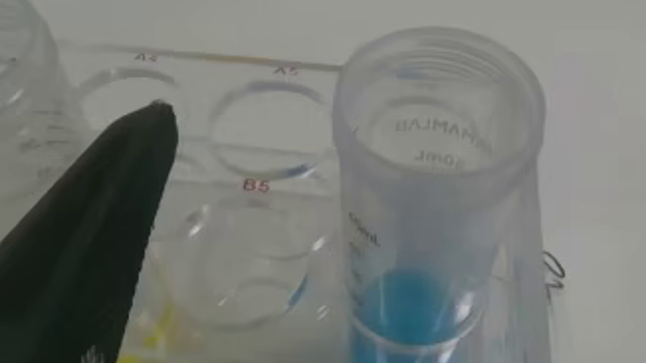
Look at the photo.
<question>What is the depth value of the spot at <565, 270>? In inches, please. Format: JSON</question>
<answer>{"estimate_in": 8.3}</answer>
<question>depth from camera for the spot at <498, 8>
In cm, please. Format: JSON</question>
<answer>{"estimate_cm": 29.2}</answer>
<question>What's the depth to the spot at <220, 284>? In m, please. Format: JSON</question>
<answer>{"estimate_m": 0.177}</answer>
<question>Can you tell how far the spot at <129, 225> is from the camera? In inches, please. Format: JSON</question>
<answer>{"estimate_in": 4.0}</answer>
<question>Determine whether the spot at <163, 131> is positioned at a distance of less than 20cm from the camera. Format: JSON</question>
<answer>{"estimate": true}</answer>
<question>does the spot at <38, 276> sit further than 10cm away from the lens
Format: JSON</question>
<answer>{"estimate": false}</answer>
